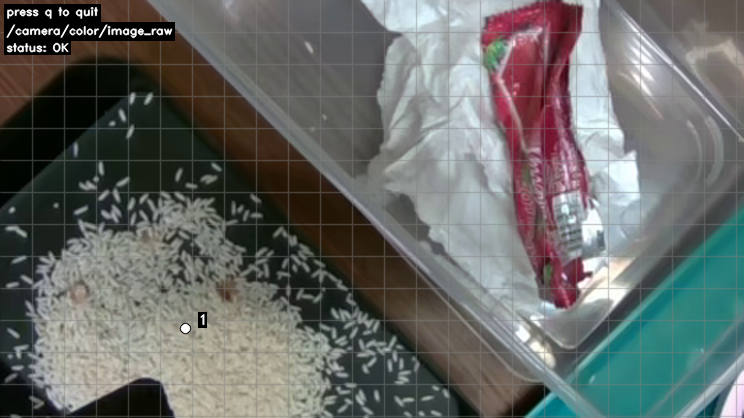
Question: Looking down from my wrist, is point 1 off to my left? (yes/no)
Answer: Yes.

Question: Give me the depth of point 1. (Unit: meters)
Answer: 0.307

